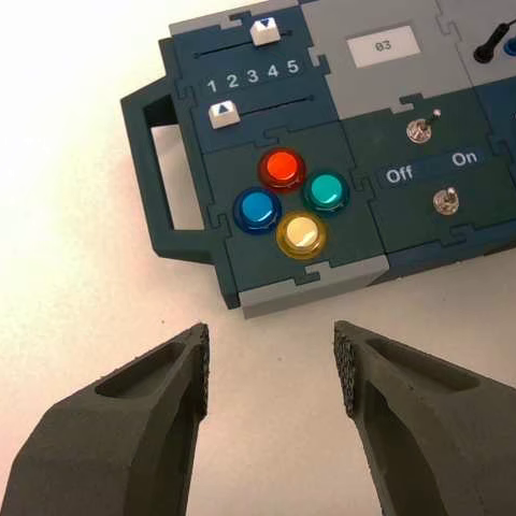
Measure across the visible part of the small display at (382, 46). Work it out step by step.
Actual span ≈ 4.9 cm
Edges: (352, 54), (415, 38)
Apparent span = √((415 - 352)² + (54 - 38)²) = 65 px
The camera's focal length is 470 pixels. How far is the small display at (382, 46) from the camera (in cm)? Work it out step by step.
Distance = focal length × actual span / apparent span = 470 × 4.9 / 65 = 35.4 cm
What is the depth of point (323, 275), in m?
0.305
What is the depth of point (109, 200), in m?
0.416
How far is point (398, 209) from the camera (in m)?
0.313
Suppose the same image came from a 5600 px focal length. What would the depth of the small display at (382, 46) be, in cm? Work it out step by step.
Distance = focal length × actual span / apparent span = 5600 × 4.9 / 65 = 422.2 cm
